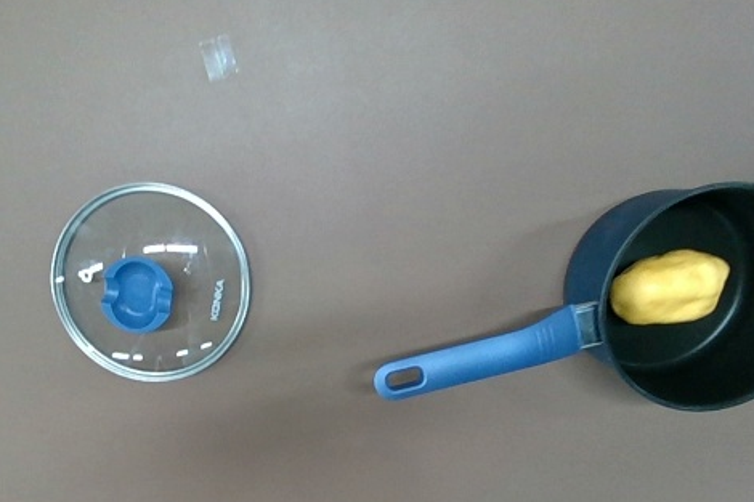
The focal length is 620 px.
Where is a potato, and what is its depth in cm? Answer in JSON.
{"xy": [671, 286], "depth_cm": 49.5}
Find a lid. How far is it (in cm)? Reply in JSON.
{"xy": [198, 281], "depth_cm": 53.8}
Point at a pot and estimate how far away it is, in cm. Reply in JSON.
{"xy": [692, 387], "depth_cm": 50.9}
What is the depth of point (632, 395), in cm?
55.5
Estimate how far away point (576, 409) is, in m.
0.56
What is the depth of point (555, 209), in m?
0.52
